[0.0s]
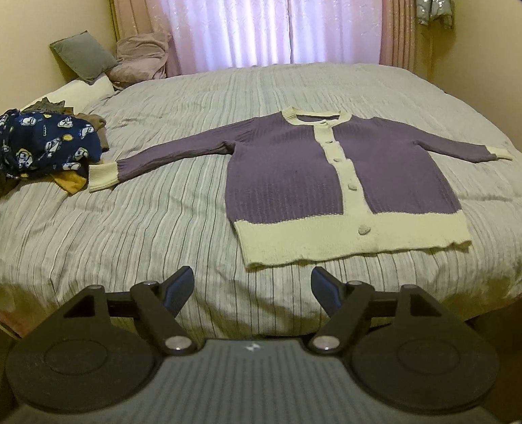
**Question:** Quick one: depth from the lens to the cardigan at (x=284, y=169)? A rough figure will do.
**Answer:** About 19 inches from the camera.

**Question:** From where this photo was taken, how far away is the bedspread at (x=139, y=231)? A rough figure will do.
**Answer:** 15 inches.

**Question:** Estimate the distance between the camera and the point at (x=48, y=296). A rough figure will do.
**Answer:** 12 inches.

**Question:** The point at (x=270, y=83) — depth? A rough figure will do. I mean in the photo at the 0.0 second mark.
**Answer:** That's 40 inches.

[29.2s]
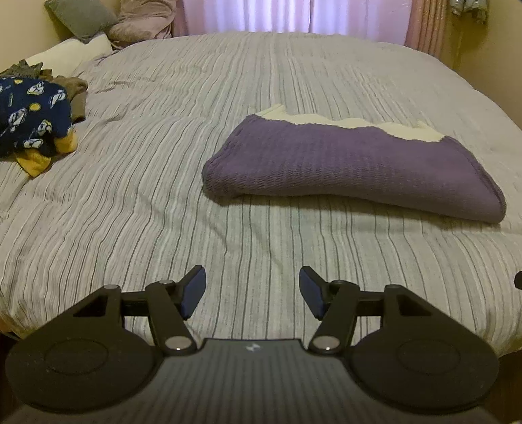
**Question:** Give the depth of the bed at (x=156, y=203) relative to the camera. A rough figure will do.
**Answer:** The depth is 12 inches.

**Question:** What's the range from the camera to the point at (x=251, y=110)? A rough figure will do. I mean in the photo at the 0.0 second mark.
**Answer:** Depth: 30 inches.

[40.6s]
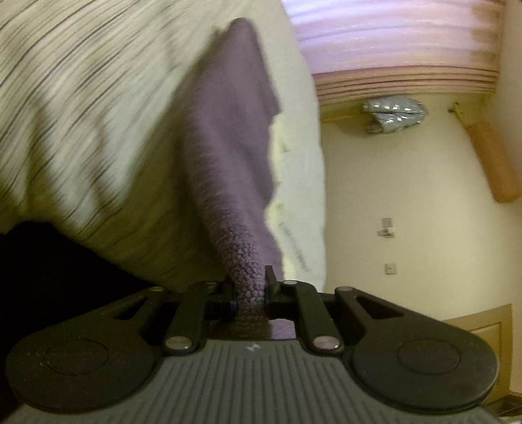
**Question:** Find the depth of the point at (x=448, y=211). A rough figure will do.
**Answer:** Looks like 66 inches.

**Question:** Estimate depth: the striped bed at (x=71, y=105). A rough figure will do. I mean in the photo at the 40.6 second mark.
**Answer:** 4 inches from the camera.

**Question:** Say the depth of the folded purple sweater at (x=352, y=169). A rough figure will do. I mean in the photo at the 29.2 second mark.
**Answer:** 11 inches.

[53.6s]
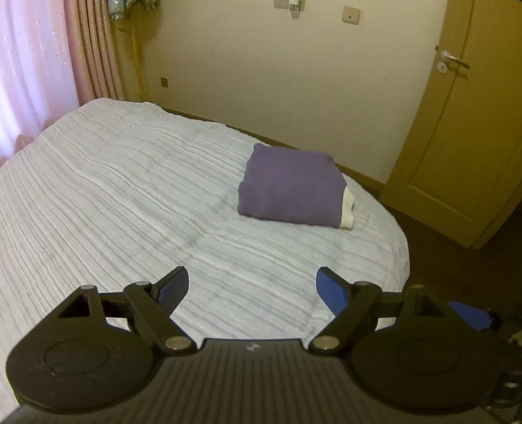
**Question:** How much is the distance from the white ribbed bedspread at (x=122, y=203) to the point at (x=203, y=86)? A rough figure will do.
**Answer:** roughly 61 inches

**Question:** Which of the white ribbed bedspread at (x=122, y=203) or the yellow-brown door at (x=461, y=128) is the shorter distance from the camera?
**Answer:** The white ribbed bedspread is closer.

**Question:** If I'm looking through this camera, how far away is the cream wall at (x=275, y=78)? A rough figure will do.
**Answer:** Roughly 61 inches from the viewpoint.

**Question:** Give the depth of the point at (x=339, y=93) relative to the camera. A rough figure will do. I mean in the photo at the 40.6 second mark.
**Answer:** 77 inches or so.

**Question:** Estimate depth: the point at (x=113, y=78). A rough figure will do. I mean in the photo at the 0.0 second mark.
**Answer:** Estimated at 53 inches.

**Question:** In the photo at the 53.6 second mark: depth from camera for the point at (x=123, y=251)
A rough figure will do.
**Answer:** That's 21 inches.

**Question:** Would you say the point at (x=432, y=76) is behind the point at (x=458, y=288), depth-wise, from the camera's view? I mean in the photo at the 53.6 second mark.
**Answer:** No

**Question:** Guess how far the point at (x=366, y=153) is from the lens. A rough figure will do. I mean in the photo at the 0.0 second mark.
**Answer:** The camera is 21 inches from the point at (x=366, y=153).

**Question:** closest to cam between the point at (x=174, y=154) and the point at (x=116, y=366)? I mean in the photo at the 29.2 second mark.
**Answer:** The point at (x=116, y=366), it seems.

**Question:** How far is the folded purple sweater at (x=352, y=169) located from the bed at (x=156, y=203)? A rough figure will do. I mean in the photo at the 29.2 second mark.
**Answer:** It comes to 10 inches.

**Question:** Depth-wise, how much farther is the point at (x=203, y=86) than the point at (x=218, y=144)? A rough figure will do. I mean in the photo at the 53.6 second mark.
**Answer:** 40 inches farther.

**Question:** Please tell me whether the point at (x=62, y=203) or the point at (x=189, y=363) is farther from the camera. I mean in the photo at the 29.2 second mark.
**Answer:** Looks like the point at (x=62, y=203).

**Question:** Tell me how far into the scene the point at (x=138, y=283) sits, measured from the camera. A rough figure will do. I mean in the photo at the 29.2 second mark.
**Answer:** It's 9 inches away.

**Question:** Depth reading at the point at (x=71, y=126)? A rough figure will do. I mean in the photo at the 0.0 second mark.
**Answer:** The camera is 20 inches from the point at (x=71, y=126).

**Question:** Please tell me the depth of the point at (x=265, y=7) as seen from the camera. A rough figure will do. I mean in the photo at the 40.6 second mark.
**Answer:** 24 inches from the camera.

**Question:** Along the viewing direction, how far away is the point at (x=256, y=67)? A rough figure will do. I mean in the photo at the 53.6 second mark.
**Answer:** Looks like 60 inches.

